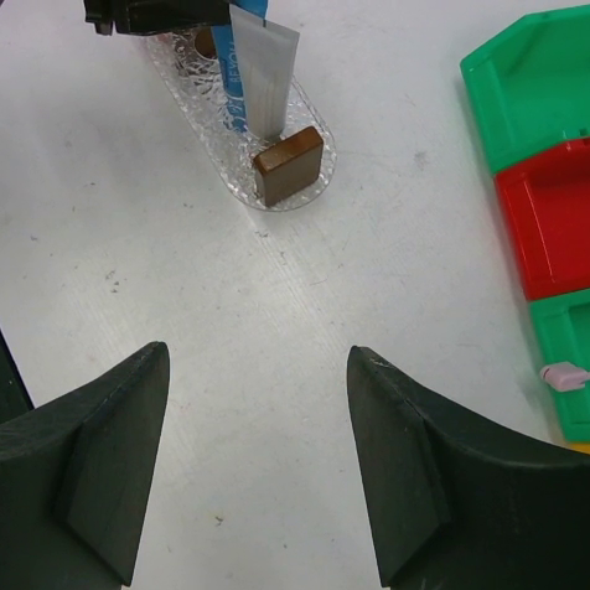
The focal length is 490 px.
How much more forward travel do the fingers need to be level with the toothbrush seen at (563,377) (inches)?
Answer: roughly 4.5 in
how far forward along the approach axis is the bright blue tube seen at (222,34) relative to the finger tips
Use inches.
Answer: roughly 12.0 in
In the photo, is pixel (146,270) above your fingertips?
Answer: yes
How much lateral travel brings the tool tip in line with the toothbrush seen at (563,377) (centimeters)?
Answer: right by 23.7 cm
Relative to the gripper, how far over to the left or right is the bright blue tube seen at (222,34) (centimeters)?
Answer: left by 2.9 cm
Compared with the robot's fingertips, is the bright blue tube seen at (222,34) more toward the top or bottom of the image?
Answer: top
